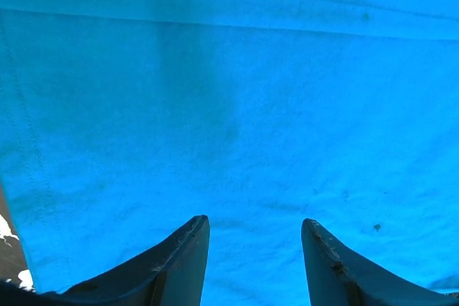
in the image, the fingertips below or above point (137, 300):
above
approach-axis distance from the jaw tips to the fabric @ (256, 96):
8.7cm
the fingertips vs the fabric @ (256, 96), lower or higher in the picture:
lower
